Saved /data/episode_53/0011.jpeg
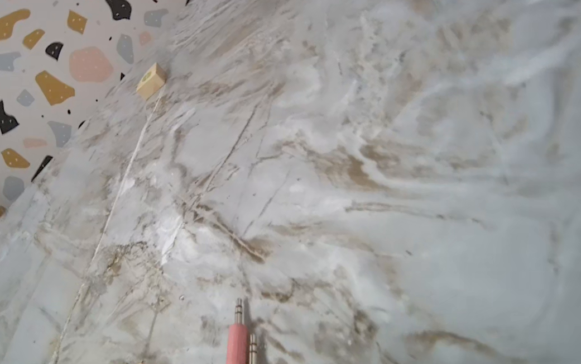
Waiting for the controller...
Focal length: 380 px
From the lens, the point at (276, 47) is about 308 mm away.
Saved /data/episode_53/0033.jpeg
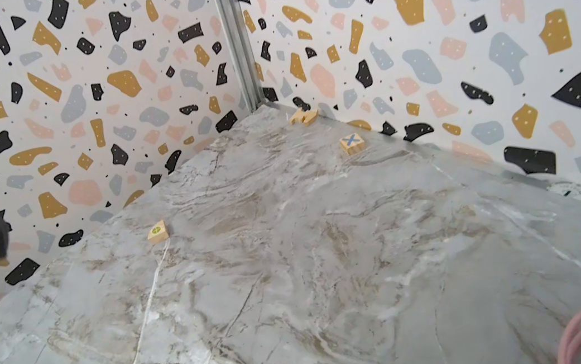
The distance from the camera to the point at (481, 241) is 450 mm.
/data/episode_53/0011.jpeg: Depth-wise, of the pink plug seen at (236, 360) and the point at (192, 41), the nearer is the pink plug seen at (236, 360).
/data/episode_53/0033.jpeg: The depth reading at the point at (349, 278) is 443 mm.
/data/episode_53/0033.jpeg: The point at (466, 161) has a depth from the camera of 568 mm.
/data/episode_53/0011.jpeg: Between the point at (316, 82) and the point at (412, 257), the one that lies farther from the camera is the point at (316, 82).
